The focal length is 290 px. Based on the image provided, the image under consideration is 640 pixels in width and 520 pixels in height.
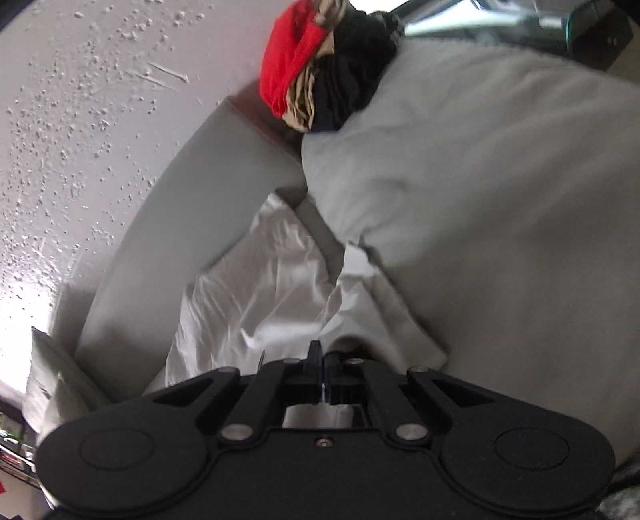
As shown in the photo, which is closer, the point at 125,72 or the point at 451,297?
the point at 451,297

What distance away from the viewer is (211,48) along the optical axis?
1.591 ft

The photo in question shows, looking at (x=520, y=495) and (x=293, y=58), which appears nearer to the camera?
(x=520, y=495)

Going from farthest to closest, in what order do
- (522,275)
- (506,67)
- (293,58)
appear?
(293,58) → (506,67) → (522,275)

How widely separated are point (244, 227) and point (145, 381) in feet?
1.795

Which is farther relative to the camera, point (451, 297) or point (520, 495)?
point (451, 297)

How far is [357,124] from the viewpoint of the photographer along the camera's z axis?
1.139 feet

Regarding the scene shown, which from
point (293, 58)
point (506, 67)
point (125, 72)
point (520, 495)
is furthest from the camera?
point (125, 72)

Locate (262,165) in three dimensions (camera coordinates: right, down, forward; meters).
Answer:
(-0.108, -0.205, 0.520)

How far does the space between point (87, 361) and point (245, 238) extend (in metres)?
0.717

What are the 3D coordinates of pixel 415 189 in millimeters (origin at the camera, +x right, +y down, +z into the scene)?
(80, -74, 238)

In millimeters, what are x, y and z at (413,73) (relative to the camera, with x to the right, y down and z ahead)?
(107, -234, 277)

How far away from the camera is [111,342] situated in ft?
2.220

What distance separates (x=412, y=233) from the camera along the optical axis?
0.758ft

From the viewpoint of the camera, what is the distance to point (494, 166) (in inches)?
6.72

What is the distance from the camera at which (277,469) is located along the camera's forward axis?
47 mm

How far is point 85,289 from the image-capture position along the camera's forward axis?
72.7 cm

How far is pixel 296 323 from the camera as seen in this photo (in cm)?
33.9

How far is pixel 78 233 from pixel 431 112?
878 mm

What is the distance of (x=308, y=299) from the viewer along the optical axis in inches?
13.98

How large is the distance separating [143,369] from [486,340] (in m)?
0.827

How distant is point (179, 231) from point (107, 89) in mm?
415

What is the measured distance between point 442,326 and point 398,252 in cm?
8.0
